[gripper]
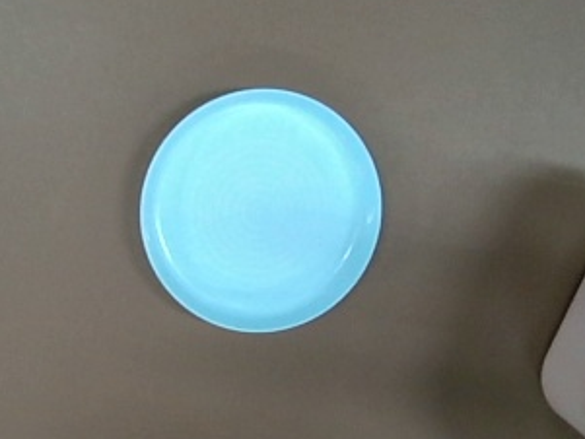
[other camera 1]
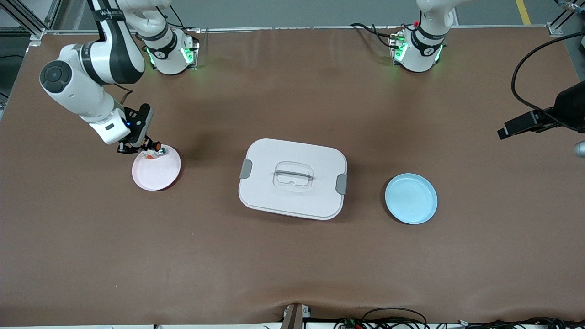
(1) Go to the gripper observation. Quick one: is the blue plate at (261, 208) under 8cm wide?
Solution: No.
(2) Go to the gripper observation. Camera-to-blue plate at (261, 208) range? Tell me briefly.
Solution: Looks like 58.8cm.
